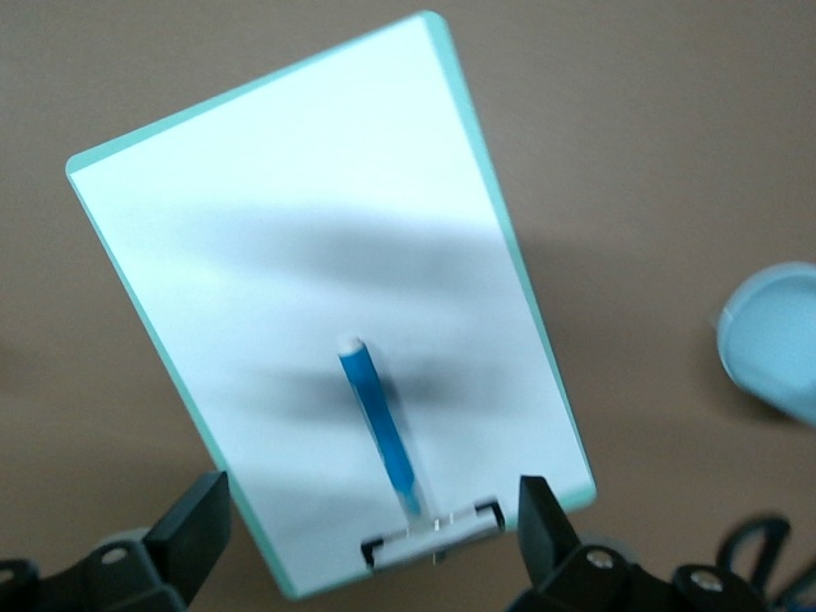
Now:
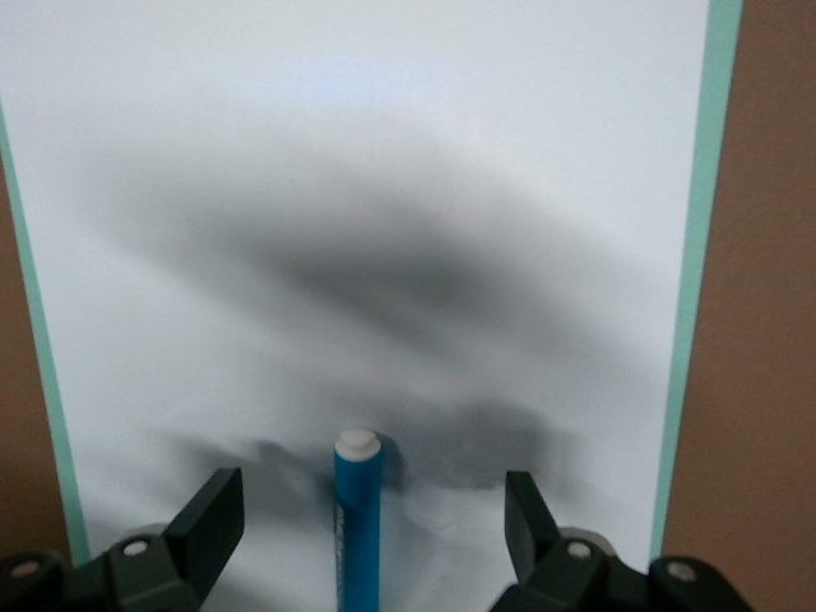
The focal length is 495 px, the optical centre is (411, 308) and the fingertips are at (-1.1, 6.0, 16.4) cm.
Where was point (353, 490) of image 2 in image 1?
[358, 374]
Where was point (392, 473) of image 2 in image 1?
[378, 360]
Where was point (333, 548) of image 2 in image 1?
[364, 420]
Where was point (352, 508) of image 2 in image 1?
[360, 385]
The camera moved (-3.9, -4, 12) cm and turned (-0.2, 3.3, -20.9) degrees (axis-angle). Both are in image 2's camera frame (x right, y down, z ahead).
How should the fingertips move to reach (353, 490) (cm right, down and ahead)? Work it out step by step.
Same point in image 1: (358, 374)
Lens distortion: small
Without the rotation = (358, 374) rotated by (0.2, -3.3, 20.9) degrees = (310, 344)
Shift in y = 344 − 490 = -146 px
Pixels from centre = 344 − 308 = 36 px
Depth = (focal length × move down − pixels from centre × move ahead) / shift = (495 × (-4) − 36 × 12) / (-146) = (-1980 − 432) / (-146) = -2412 / (-146) = 16.5 cm
Right of the camera = (x − centre x) × depth / focal length = (353 − 411) × 16.5 / 495 = -1.9 cm
Down from the camera = (y − centre y) × depth / focal length = (490 − 308) × 16.5 / 495 = 6.1 cm
From the fingertips = (right, down, depth) − fingertips = (-1.9, 6.1, 16.5) − (-1.1, 6.0, 16.4) = (-0.8, 0.1, 0.1) cm
Is that point where the fingertips would close? yes
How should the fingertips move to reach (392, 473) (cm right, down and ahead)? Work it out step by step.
Same point in image 1: (378, 360)
Lens distortion: small
Without the rotation = (378, 360) rotated by (0.2, -3.3, 20.9) degrees = (334, 338)
Shift in y = 338 − 473 = -135 px
Pixels from centre = 338 − 308 = 30 px
Depth = (focal length × move down − pixels from centre × move ahead) / shift = (495 × (-4) − 30 × 12) / (-135) = (-1980 − 360) / (-135) = -2340 / (-135) = 17.3 cm
Right of the camera = (x − centre x) × depth / focal length = (392 − 411) × 17.3 / 495 = -0.7 cm
Down from the camera = (y − centre y) × depth / focal length = (473 − 308) × 17.3 / 495 = 5.8 cm
From the fingertips = (right, down, depth) − fingertips = (-0.7, 5.8, 17.3) − (-1.1, 6.0, 16.4) = (0.4, -0.2, 0.9) cm
Is that point where the fingertips would close? maybe
